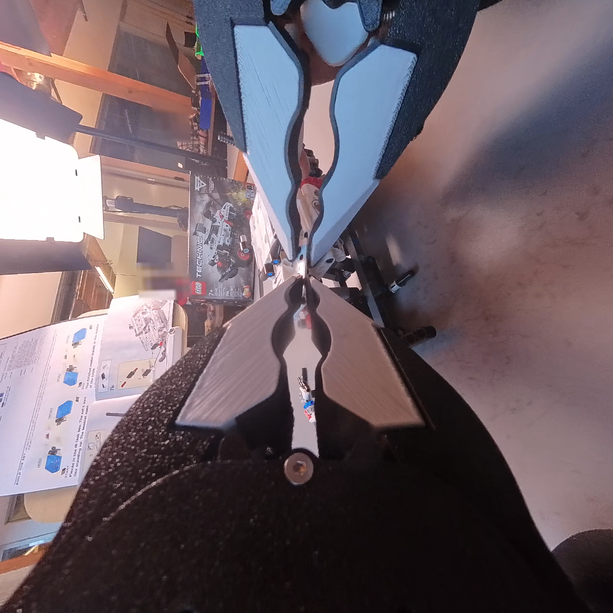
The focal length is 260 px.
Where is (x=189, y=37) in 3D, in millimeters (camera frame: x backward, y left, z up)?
(-3612, 1639, 3773)

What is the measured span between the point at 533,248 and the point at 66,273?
4983 millimetres

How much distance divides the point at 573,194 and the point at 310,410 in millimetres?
272

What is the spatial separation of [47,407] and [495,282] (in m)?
0.655

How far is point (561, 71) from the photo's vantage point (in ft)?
0.334

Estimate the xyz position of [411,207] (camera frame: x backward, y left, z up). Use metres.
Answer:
(-0.171, -0.070, 0.066)

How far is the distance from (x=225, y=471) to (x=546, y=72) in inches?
7.16

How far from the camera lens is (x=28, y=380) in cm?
47.4

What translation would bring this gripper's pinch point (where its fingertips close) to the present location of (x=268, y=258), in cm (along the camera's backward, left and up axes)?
(-3.4, 2.7, 2.1)

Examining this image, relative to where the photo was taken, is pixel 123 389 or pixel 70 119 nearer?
pixel 123 389

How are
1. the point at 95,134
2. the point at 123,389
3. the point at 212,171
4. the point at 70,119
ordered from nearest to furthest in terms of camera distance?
the point at 123,389 → the point at 70,119 → the point at 95,134 → the point at 212,171

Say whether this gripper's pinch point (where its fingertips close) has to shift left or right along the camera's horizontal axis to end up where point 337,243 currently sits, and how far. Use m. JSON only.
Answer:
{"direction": "right", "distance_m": 0.021}

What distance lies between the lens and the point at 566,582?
0.137ft

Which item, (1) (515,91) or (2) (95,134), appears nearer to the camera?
(1) (515,91)

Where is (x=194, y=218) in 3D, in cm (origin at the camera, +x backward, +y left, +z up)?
(-53.8, 23.4, 18.3)

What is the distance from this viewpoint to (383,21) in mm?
85

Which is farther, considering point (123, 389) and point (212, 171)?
point (212, 171)

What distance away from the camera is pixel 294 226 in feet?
0.454

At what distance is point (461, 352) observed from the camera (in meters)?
0.137

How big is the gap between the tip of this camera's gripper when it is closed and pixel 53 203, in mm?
704

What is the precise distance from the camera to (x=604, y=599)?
76mm

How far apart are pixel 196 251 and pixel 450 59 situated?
542 millimetres

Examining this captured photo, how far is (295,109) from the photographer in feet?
0.335

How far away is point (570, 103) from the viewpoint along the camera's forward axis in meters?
0.099

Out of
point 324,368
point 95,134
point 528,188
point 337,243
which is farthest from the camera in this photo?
point 95,134

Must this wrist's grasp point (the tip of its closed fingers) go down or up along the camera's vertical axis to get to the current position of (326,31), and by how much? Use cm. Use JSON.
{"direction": "up", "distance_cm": 9.2}

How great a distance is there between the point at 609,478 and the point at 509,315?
6.3 cm
